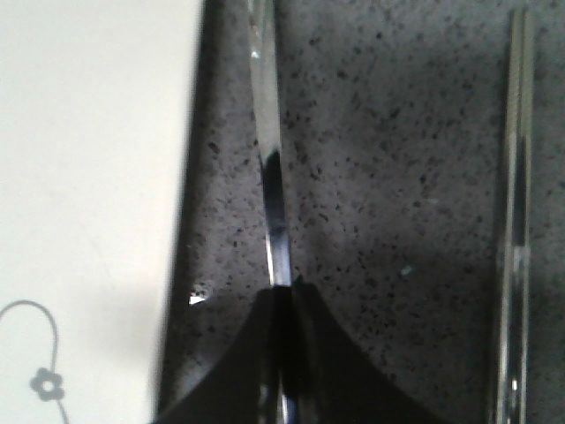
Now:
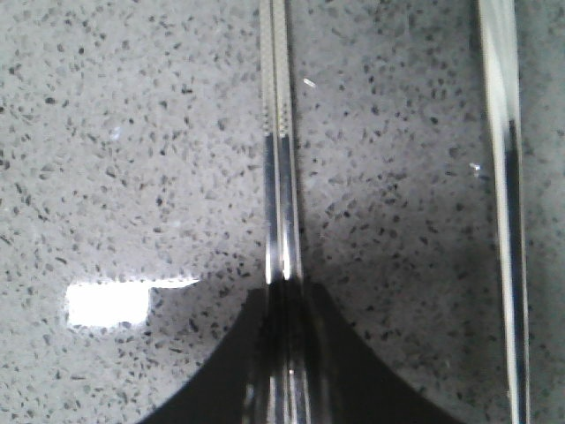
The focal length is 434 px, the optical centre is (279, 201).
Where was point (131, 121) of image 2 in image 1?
[412, 106]
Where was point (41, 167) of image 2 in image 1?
[324, 133]
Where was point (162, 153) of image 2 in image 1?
[435, 138]
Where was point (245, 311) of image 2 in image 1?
on the gripper
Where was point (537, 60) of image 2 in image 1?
out of view
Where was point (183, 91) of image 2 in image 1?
[463, 88]
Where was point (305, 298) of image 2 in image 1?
on the gripper
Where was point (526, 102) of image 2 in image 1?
out of view
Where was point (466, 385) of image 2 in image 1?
out of view
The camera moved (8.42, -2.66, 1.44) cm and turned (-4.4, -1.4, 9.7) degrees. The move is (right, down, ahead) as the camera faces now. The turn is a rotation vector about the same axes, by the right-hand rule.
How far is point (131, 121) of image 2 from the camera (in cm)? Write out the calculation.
In image 1: (412, 106)
Lens distortion: small
Without the rotation = (412, 106) rotated by (4.4, 1.4, -9.7) degrees = (405, 47)
Parallax in x = 405 - 131 = 274 px
Pixels from centre = 405 - 279 = 126 px
Depth = (focal length * move right - pixels from centre * move ahead) / parallax = (434 * 8.42 - 126 * 1.44) / 274 = (3654.28 - 181.44) / 274 = 3472.84 / 274 = 12.7 cm
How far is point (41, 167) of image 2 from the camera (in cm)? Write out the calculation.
In image 1: (324, 133)
Lens distortion: small
Without the rotation = (324, 133) rotated by (4.4, 1.4, -9.7) degrees = (320, 91)
Parallax in x = 320 - 41 = 279 px
Pixels from centre = 320 - 279 = 41 px
Depth = (focal length * move right - pixels from centre * move ahead) / parallax = (434 * 8.42 - 41 * 1.44) / 279 = (3654.28 - 59.04) / 279 = 3595.24 / 279 = 12.9 cm
